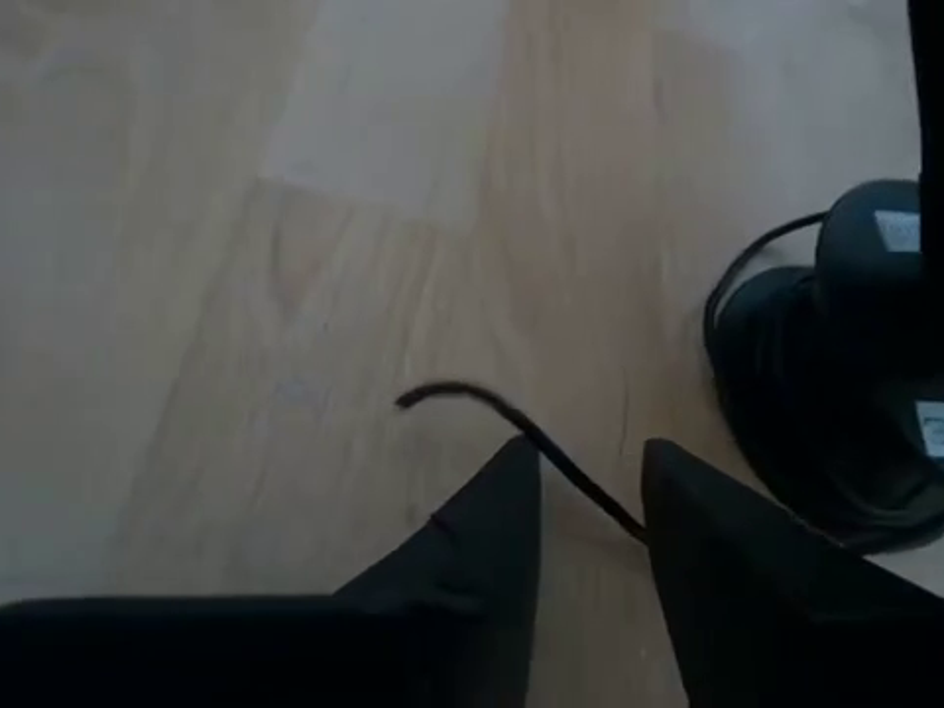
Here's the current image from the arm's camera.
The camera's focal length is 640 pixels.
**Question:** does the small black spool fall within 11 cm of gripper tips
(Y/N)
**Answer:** Y.

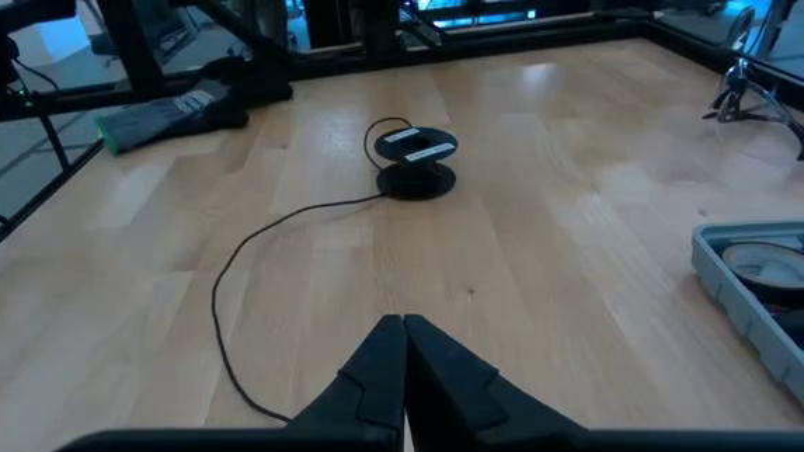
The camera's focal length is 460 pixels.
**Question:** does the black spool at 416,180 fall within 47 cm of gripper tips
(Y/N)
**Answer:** Y.

